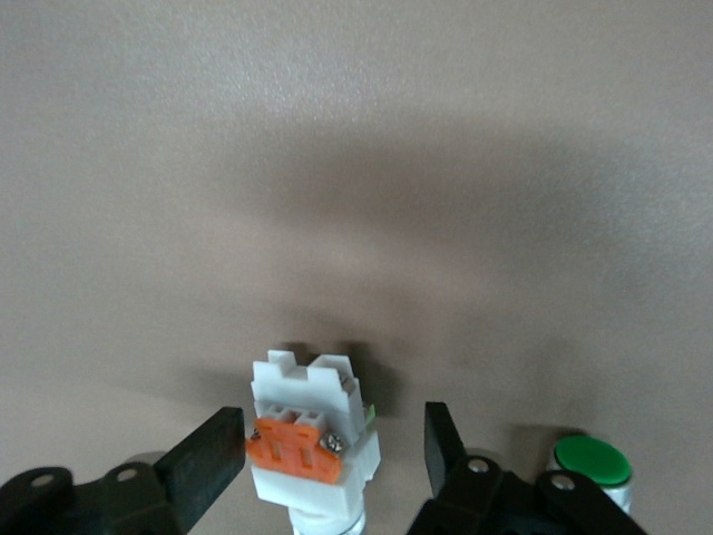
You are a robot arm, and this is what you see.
- the red button at (x=306, y=446) depth value: 140 millimeters.
- the surface at (x=144, y=382) depth value: 174 millimeters.
- the surface at (x=392, y=29) depth value: 132 millimeters.
- the surface at (x=303, y=196) depth value: 149 millimeters.
- the surface at (x=70, y=358) depth value: 173 millimeters.
- the surface at (x=462, y=60) depth value: 134 millimeters.
